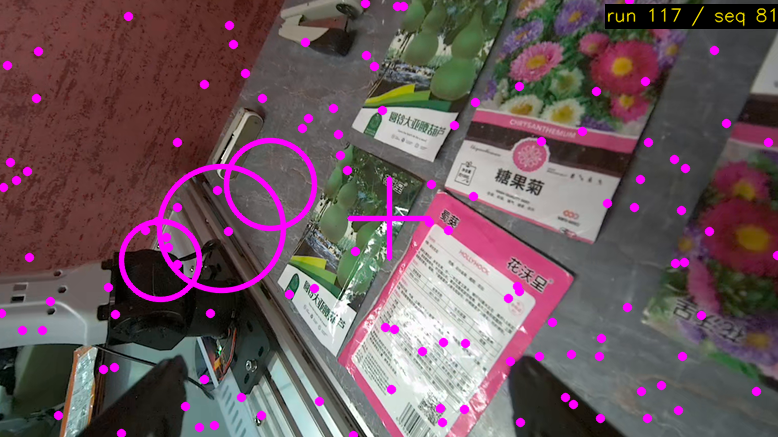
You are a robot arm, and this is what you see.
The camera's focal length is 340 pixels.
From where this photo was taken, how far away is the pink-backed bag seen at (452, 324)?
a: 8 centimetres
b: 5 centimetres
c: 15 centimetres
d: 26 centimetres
d
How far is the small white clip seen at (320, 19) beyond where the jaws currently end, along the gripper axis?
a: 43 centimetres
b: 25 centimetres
a
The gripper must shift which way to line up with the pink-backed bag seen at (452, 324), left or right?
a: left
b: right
b
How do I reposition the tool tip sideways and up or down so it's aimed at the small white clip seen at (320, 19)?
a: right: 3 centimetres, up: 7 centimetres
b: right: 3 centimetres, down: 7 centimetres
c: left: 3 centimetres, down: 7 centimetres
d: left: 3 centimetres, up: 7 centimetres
d
